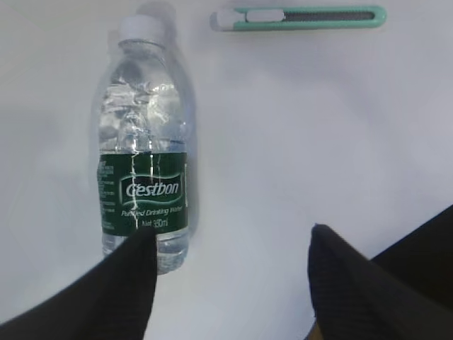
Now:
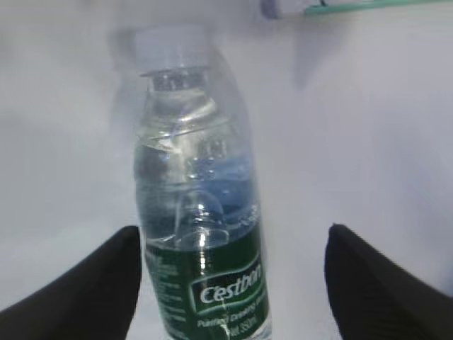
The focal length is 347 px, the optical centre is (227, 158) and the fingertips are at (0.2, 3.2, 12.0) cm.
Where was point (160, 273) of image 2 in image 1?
[103, 174]
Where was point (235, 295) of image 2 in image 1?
[152, 195]
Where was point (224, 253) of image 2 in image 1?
[148, 159]
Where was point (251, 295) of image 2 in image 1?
[166, 202]
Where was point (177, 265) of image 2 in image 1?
[114, 166]
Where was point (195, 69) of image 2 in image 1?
[154, 43]
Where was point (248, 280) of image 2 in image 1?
[164, 188]
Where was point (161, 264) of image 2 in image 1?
[104, 166]
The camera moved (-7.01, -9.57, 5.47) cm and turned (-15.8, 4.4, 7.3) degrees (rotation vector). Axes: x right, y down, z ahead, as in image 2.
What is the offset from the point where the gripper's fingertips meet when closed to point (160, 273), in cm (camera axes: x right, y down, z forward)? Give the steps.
In image 1: (103, 174)
Lens distortion: small
With the camera's turn undone = (103, 174) rotated by (15.8, -4.4, -7.3) degrees = (66, 95)
Shift in y = 95 - 273 = -178 px
Pixels from centre = 95 - 158 = -63 px
Depth = (focal length * move down - pixels from centre * move ahead) / shift = (347 * (-9.57) - (-63) * 5.47) / (-178) = (-3320.79 - (-344.61)) / (-178) = -2976.18 / (-178) = 16.7 cm
Right of the camera = (x - centre x) * depth / focal length = (160 - 227) * 16.7 / 347 = -3.2 cm
Down from the camera = (y - centre y) * depth / focal length = (273 - 158) * 16.7 / 347 = 5.5 cm
From the fingertips = (right, down, depth) - fingertips = (-3.2, 5.5, 16.7) - (0.2, 3.2, 12.0) = (-3.4, 2.3, 4.7) cm
Would closing now pinch that exact spot? no
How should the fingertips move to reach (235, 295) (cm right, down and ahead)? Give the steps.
In image 1: (152, 195)
Lens distortion: small
With the camera's turn undone = (152, 195) rotated by (15.8, -4.4, -7.3) degrees = (122, 110)
Shift in y = 110 - 295 = -185 px
Pixels from centre = 110 - 158 = -48 px
Depth = (focal length * move down - pixels from centre * move ahead) / shift = (347 * (-9.57) - (-48) * 5.47) / (-185) = (-3320.79 - (-262.56)) / (-185) = -3058.23 / (-185) = 16.5 cm
Right of the camera = (x - centre x) * depth / focal length = (235 - 227) * 16.5 / 347 = 0.4 cm
Down from the camera = (y - centre y) * depth / focal length = (295 - 158) * 16.5 / 347 = 6.5 cm
From the fingertips = (right, down, depth) - fingertips = (0.4, 6.5, 16.5) - (0.2, 3.2, 12.0) = (0.2, 3.3, 4.5) cm
Would closing now pinch that exact spot? no
